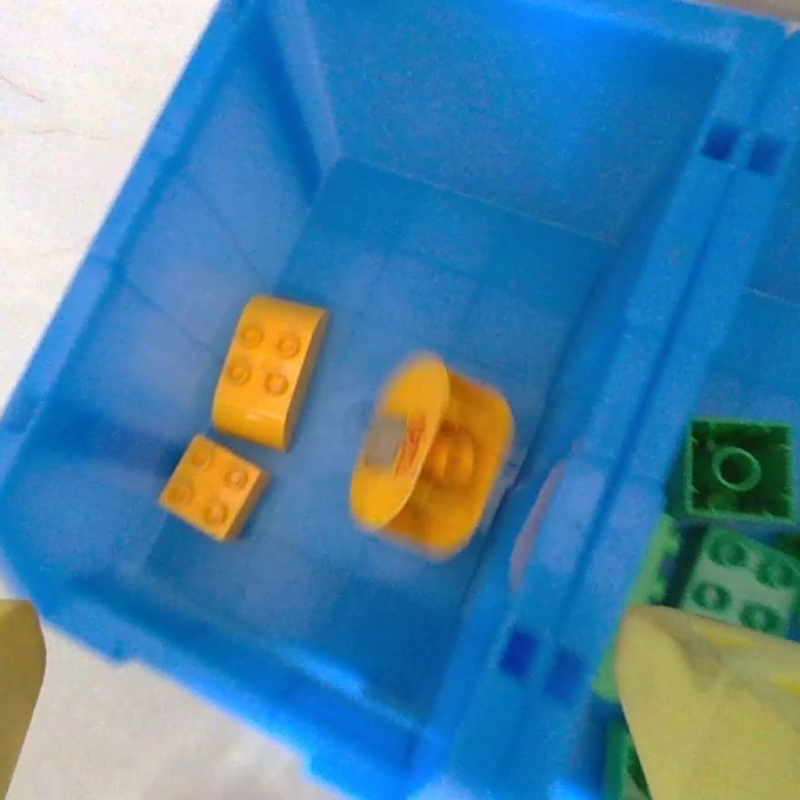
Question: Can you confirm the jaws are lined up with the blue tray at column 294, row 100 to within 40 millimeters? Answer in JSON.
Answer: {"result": false}

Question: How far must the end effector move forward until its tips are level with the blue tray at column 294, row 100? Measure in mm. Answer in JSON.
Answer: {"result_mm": 195}

